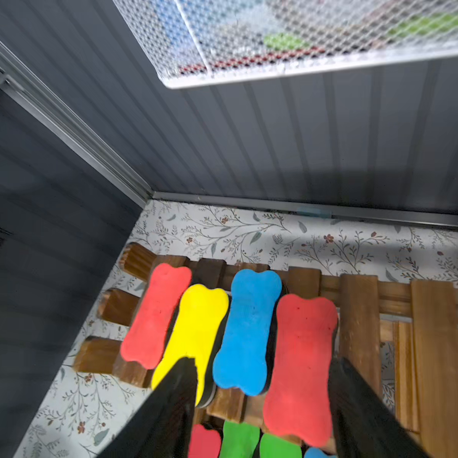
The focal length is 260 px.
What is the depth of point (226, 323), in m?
0.179
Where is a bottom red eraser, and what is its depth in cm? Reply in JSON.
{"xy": [297, 414], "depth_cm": 13.5}
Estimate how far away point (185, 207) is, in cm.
65.2
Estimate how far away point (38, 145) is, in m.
0.516
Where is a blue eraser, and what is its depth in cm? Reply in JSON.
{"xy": [239, 366], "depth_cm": 15.6}
